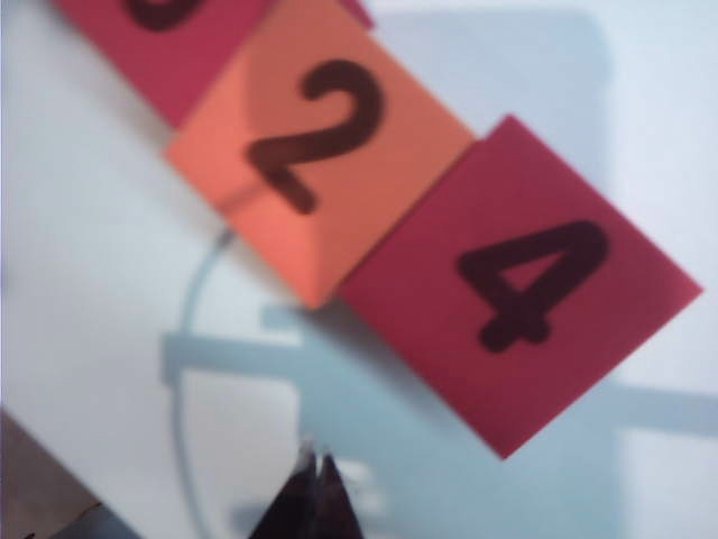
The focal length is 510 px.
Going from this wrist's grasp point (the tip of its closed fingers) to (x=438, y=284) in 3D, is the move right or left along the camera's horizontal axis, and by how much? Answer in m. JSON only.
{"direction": "right", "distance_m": 0.024}

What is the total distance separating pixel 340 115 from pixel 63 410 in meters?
0.166

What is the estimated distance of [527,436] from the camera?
0.104 meters

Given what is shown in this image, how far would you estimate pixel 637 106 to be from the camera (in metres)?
0.137

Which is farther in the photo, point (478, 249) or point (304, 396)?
point (304, 396)

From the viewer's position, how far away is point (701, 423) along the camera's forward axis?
142 millimetres

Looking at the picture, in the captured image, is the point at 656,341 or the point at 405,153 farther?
the point at 656,341

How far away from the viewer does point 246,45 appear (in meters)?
0.108

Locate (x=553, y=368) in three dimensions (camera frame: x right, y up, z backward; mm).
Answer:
(37, -20, -101)

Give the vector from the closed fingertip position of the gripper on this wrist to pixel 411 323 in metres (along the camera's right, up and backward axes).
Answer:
(0.019, 0.025, -0.011)

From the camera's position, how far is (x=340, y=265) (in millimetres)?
109

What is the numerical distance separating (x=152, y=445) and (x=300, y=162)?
134 millimetres

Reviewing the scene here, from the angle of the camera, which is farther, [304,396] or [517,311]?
[304,396]

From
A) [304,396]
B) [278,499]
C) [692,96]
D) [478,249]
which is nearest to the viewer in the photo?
[278,499]

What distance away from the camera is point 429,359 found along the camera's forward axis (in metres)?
0.107

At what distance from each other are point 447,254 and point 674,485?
0.345 feet

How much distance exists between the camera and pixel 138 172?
0.176 metres

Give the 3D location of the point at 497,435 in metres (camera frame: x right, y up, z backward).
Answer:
(0.027, -0.035, -0.106)

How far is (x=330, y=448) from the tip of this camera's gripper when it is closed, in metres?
0.078

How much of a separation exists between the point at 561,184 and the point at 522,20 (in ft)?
0.227

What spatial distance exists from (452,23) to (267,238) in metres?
0.085

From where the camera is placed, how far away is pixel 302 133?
0.107 metres

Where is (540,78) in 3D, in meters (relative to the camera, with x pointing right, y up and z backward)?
(0.048, 0.052, -0.142)

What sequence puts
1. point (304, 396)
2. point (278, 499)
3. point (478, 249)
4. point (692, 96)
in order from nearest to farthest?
point (278, 499)
point (478, 249)
point (692, 96)
point (304, 396)

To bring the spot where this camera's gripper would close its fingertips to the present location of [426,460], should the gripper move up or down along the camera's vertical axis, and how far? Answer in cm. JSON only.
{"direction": "down", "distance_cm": 2.4}

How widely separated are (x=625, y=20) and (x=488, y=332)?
9.5cm

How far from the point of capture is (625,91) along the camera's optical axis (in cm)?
13.7
